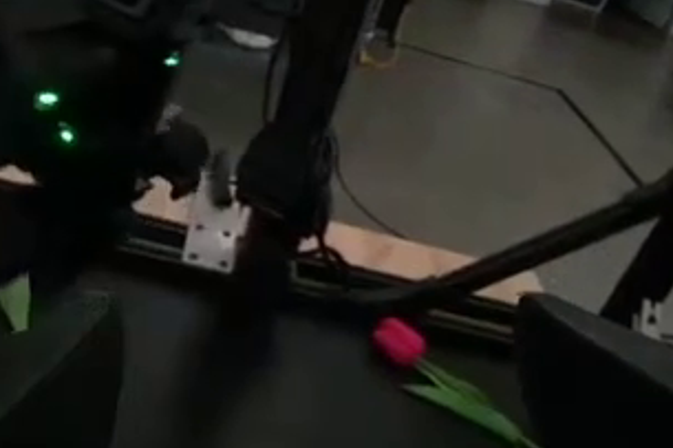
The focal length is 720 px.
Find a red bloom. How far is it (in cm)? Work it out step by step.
Location: (398, 338)
Opposite edges: (381, 322), (418, 360)
Apparent size = √((418 − 381)² + (360 − 322)²) = 53 px
True size ≈ 4.8 cm
Distance = focal length × true size / apparent size = 720 × 4.8 / 53 = 65.2 cm
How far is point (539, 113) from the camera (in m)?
4.285
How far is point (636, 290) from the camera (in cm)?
69.7
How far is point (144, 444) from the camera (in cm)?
52.4
